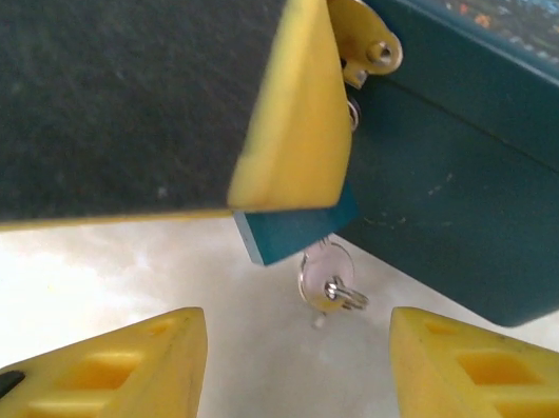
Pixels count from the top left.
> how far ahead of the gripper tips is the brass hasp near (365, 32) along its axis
I'd say 1.1 centimeters.
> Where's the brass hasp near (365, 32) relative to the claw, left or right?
Confirmed: right.
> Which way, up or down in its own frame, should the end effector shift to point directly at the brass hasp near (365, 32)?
It's up in the gripper's frame.
